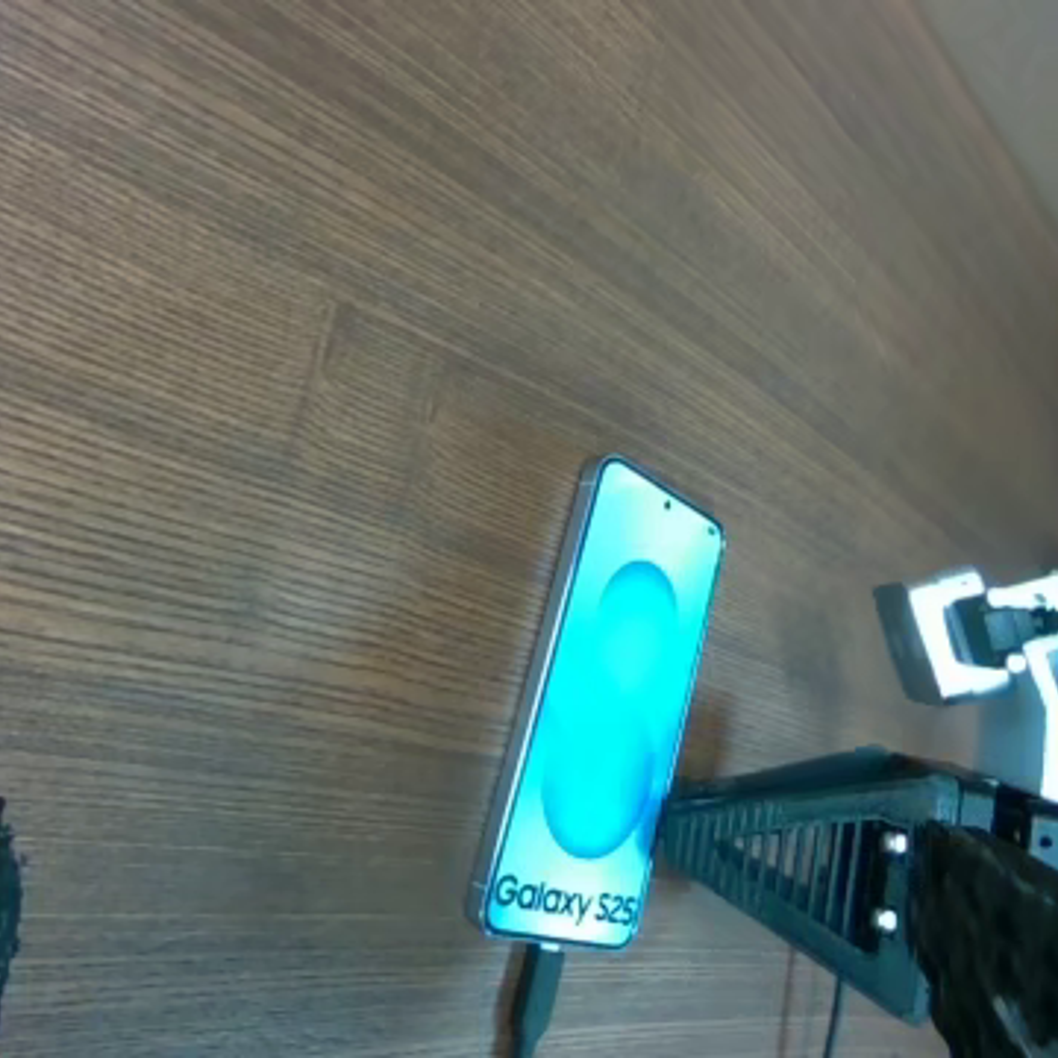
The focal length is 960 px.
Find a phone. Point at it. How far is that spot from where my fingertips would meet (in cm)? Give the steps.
Where the fingertips would meet: at (472, 868), depth ≈ 9.5 cm
Phone: at (559, 871), depth ≈ 28.3 cm
Forward = object depth - fingertip depth = 28.3 - 9.5 = 18.8 cm
Right of the fingertips ≈ 2.4 cm
Down from the fingertips ≈ 6.7 cm
Total distance = √(forward² + right² + down²) = √(18.8² + 2.4² + 6.7²) = 20.1 cm
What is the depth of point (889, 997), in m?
0.254
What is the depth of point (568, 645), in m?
0.286
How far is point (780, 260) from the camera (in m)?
0.379
